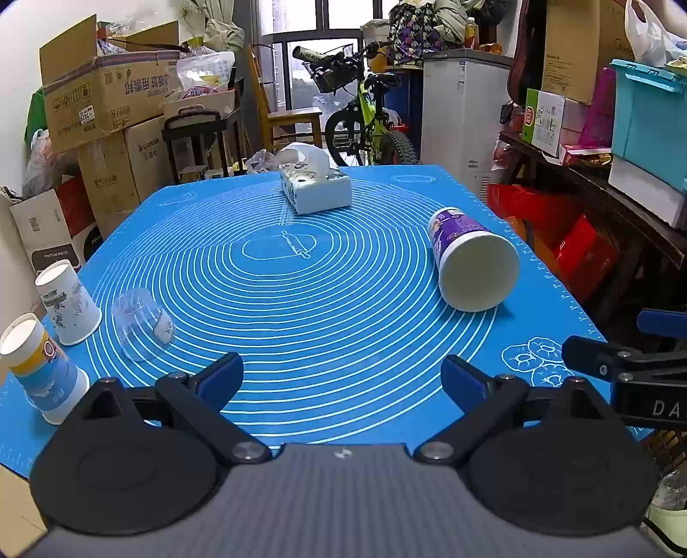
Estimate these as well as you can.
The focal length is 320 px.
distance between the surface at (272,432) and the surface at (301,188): 34.9 cm
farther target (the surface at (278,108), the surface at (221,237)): The surface at (278,108)
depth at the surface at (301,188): 45.4 cm
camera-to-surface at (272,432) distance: 20.2 cm
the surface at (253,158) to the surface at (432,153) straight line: 103.3 cm
